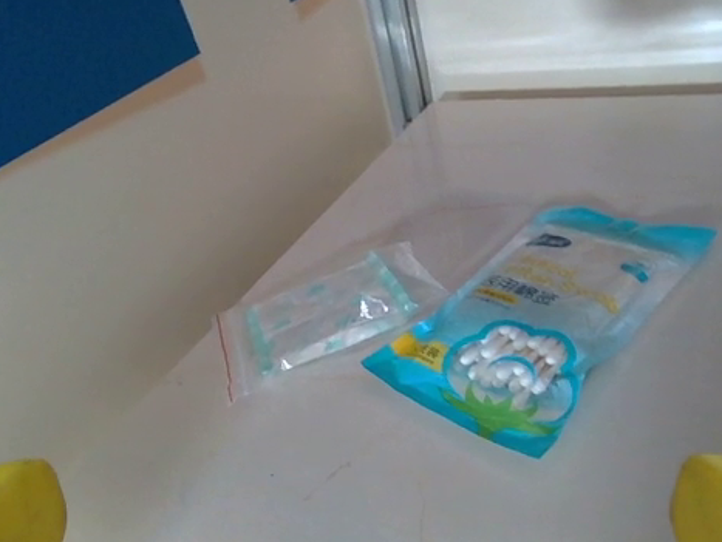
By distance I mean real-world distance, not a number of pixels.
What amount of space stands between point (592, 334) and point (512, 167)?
19.3cm

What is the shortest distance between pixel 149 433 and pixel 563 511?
19.7cm

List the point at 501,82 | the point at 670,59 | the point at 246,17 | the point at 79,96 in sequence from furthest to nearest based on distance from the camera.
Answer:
the point at 501,82 > the point at 670,59 > the point at 246,17 > the point at 79,96

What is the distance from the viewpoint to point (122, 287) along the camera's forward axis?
35.7 centimetres

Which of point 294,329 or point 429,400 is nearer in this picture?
point 429,400

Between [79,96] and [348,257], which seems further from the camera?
[348,257]

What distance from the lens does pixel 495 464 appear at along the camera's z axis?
0.244m

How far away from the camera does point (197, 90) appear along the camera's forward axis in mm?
391

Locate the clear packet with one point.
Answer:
(325,325)

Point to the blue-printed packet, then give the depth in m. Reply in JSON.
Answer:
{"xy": [555, 318], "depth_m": 0.281}

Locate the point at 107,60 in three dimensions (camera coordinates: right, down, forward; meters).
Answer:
(-0.141, -0.116, 0.332)

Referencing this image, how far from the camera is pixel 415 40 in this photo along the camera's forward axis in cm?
57.5

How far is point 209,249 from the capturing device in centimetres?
41.4

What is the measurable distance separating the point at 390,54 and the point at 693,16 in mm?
252

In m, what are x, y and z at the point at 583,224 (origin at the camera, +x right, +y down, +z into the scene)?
(0.128, -0.027, 0.349)

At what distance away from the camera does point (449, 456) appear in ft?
0.825

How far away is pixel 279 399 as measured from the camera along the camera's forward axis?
0.986ft

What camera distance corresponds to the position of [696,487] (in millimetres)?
88
